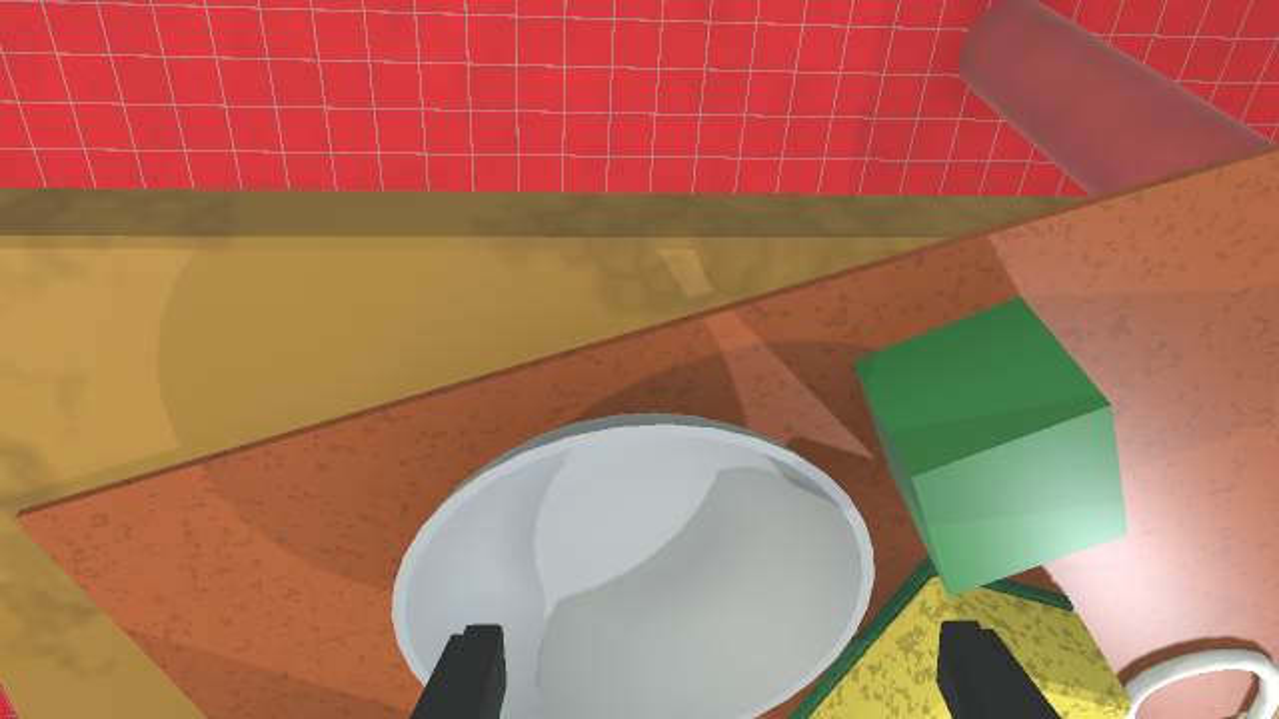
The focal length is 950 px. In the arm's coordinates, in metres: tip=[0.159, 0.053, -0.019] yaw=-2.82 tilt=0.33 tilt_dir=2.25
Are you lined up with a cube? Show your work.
Cube: at (996, 444)
Spot straight below the gripper: (672, 430)
Gap right in the picture ≈ 0.064 m
Gap up in the picture ≈ 0.016 m
Picture right, in the arm's axes = (cos(yaw), sin(yaw)) = (cos(-2.82), sin(-2.82)) = (-0.949, -0.316)
Picture up, in the arm's axes = (-sin(yaw), cos(yaw)) = (0.316, -0.949)
Move = gap right × picture right + gap up × picture up = 0.064 × (-0.949, -0.316) + 0.016 × (0.316, -0.949) = (-0.056, -0.035) m
New position = tip + move = (0.159, 0.053) + (-0.056, -0.035) = (0.103, 0.018) m
Length of the move = √((-0.056)² + (-0.035)²) = 0.066 m
Lined up (within 0.02 m)? 0.066 ≥ 0.02, so no
